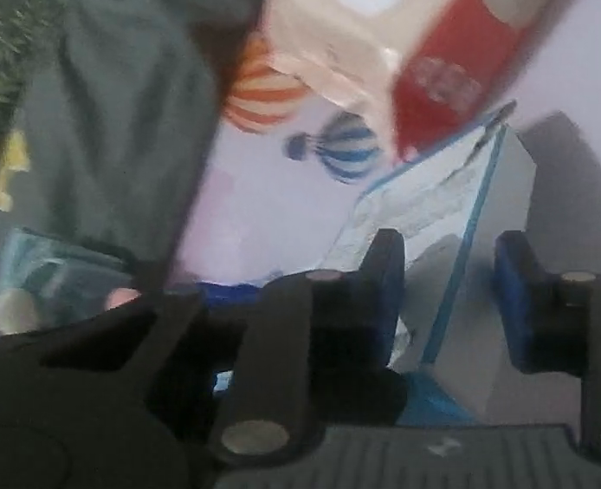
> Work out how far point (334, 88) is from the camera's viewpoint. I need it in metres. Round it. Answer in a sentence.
From the viewpoint of this photo, point (334, 88) is 0.28 m away.
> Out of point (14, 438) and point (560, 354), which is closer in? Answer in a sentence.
When point (14, 438) and point (560, 354) are compared by distance to the camera, the closer is point (14, 438).
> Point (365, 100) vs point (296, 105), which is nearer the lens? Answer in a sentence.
In the depth comparison of point (365, 100) and point (296, 105), the closer one is point (365, 100).
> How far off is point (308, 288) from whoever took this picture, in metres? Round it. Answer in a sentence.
The estimated depth of point (308, 288) from the camera is 0.10 m.
